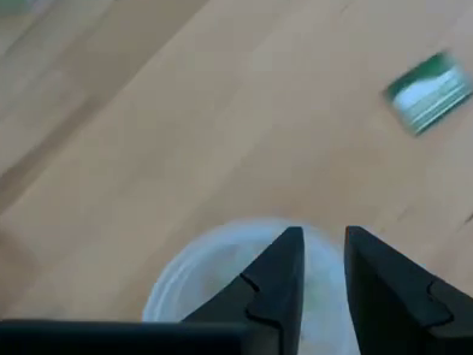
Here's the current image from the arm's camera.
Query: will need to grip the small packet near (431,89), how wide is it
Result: 0.040m
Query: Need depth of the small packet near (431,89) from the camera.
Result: 0.273m
